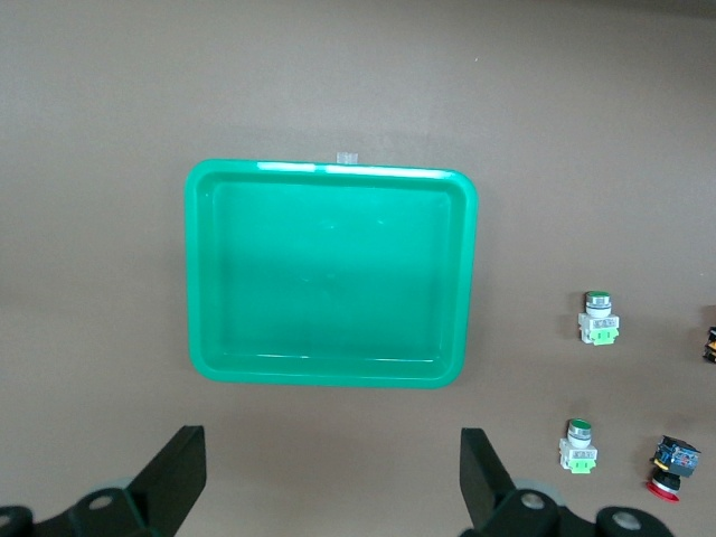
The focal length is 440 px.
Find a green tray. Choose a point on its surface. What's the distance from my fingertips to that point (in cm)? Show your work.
Where the fingertips would meet: pixel (334, 437), depth ≈ 16.4 cm
Green tray: pixel (331, 274), depth ≈ 53.6 cm
Forward = object depth - fingertip depth = 53.6 - 16.4 = 37.2 cm
Right of the fingertips ≈ -2.6 cm
Down from the fingertips ≈ -6.1 cm
Total distance = √(forward² + right² + down²) = √(37.2² + (-2.6)² + (-6.1)²) = 37.8 cm
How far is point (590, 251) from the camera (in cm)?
53.6
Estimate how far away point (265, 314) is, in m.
0.544
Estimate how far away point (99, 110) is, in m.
0.496
